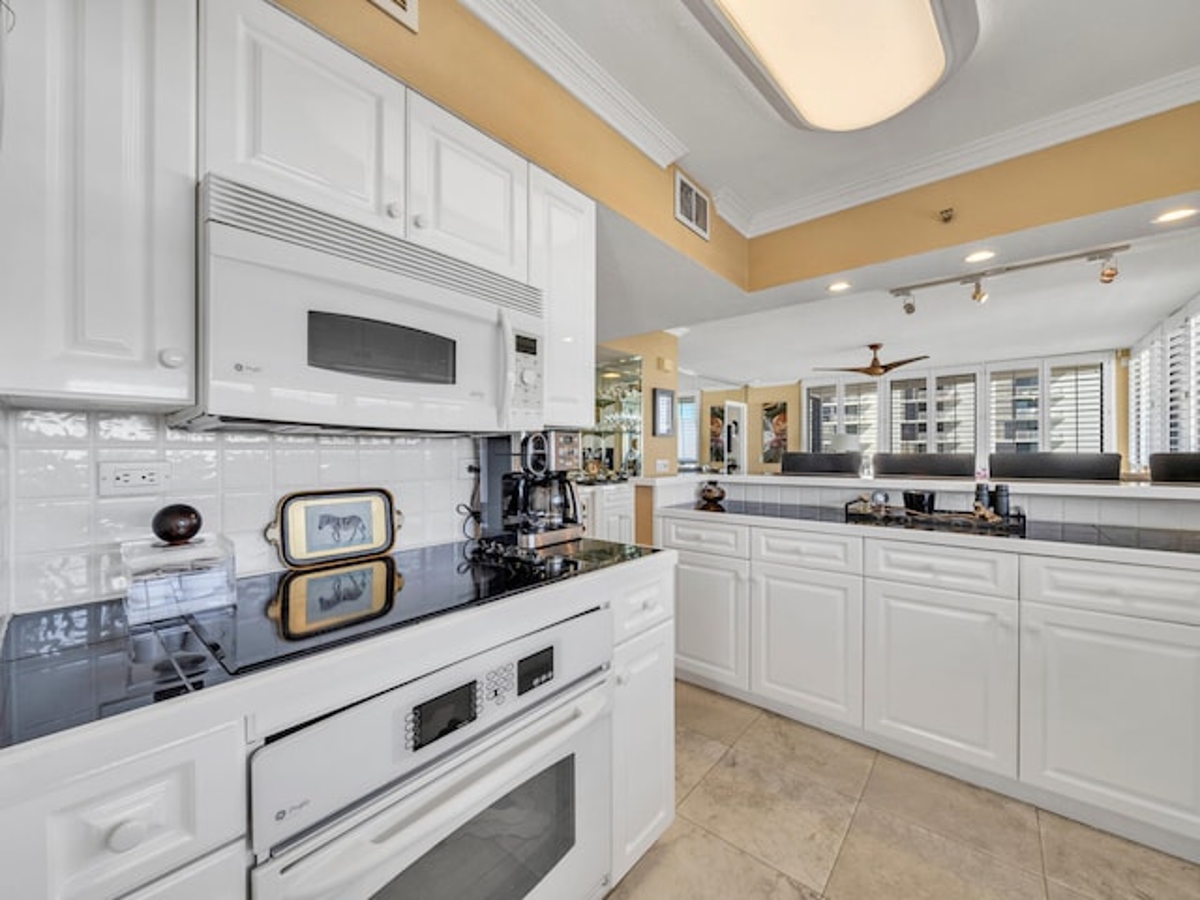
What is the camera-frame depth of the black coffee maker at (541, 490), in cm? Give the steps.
Edges: (541, 432), (541, 548)
Real size across the view: about 38.7 cm
Size in pixels = 548 - 432 = 116 px
Focal length: about 480 px
Distance from the camera = focal length * real size / size in pixels = 480 * 38.7 / 116 = 160.1 cm
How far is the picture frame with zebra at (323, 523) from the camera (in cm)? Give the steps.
Edges: (264, 532), (397, 523)
Real size across the view: about 38.2 cm
Size in pixels = sqrt((397 - 264)^2 + (532 - 523)^2) = 133 px
Distance from the camera = focal length * real size / size in pixels = 480 * 38.2 / 133 = 137.9 cm
